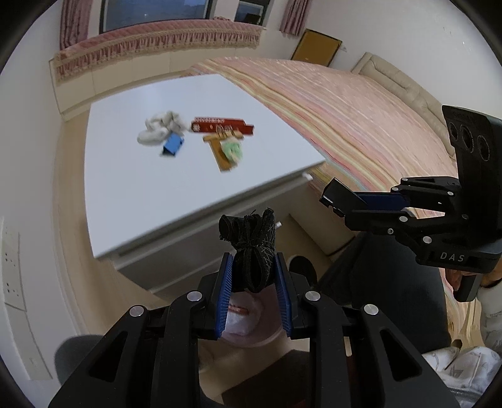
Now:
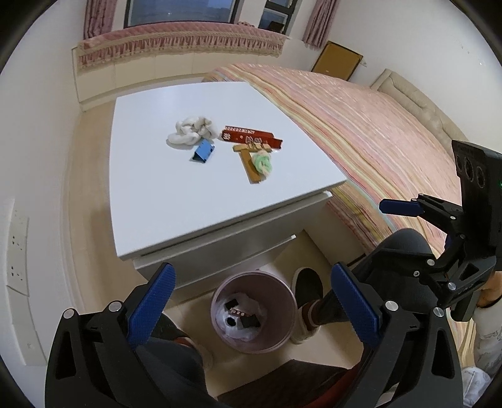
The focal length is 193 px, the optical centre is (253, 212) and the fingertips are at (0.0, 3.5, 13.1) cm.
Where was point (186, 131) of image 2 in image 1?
[155, 127]
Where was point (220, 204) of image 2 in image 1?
[190, 195]
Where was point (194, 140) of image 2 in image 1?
[163, 135]
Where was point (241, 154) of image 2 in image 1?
[211, 144]
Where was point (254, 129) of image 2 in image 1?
[223, 118]
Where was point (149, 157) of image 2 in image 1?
[121, 157]
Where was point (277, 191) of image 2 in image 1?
[249, 176]
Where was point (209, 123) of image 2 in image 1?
[177, 116]
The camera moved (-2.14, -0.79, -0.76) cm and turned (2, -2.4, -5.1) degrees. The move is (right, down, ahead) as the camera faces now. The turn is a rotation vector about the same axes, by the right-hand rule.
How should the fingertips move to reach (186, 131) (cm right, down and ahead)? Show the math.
In image 1: (155, 127)
Lens distortion: too large to triangulate
Estimated depth: about 23.7 cm
Right of the camera: about -9.1 cm
Down from the camera: about -11.0 cm
Offset = (right, down, depth) - fingertips = (-9.1, -11.0, 23.7) - (0.0, 3.5, 13.1) = (-9.1, -14.5, 10.6) cm
Is that point where the fingertips would close? no
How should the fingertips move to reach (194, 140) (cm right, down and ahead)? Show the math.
In image 1: (163, 135)
Lens distortion: too large to triangulate
Estimated depth: about 24.1 cm
Right of the camera: about -8.1 cm
Down from the camera: about -9.8 cm
Offset = (right, down, depth) - fingertips = (-8.1, -9.8, 24.1) - (0.0, 3.5, 13.1) = (-8.1, -13.3, 11.0) cm
Is that point where the fingertips would close? no
